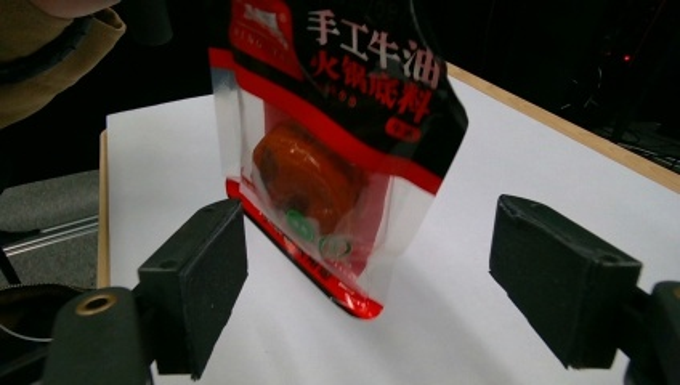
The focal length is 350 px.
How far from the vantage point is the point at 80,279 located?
3.484ft

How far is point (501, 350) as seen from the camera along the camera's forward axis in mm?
226

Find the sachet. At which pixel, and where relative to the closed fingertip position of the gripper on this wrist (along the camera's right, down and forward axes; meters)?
[337,151], offset (-0.009, -0.021, 0.011)

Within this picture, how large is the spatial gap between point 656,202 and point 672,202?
0.01m

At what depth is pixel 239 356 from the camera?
224mm

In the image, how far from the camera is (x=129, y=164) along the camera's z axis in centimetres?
38.5

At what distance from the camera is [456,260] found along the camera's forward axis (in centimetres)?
28.2

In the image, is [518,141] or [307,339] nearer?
[307,339]

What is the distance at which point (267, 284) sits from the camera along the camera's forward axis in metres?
0.27

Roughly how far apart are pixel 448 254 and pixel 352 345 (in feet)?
0.37

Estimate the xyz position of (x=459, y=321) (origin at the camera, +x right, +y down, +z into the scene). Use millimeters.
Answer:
(84, 90, 242)

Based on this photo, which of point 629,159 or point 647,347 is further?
point 629,159

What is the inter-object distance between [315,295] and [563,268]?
20.6 cm

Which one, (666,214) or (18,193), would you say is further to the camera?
(18,193)

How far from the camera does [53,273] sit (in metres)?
1.08

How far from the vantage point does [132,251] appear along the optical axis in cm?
29.2

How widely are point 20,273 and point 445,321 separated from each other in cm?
136.3

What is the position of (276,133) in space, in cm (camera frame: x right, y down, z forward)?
(-2.5, -2.3, 14.0)
